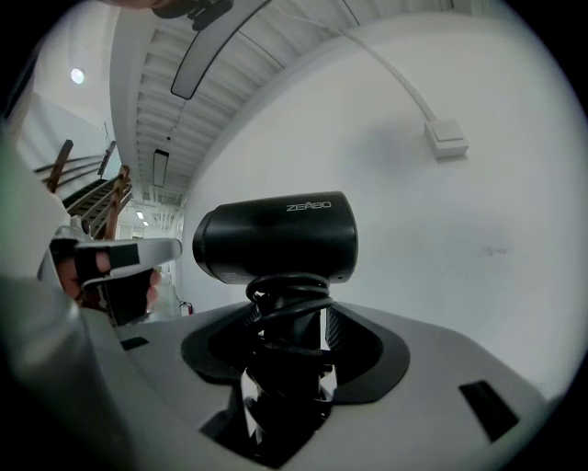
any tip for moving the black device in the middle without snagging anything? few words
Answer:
Keep its coiled cable clear
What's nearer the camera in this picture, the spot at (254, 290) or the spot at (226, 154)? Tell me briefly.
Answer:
The spot at (254, 290), by the look of it.
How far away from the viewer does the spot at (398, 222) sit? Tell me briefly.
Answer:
Around 272 mm.
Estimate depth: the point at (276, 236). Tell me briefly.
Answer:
It's about 91 mm away.
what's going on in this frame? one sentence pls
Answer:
A fisheye view of a black cylindrical device with a cable coiled below it, in front of a white wall, with a hand holding a dark device at the left and a ribbed white ceiling with lights above.
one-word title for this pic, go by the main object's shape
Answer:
Cylinder
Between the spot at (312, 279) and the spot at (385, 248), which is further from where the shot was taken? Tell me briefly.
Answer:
It would be the spot at (385, 248).
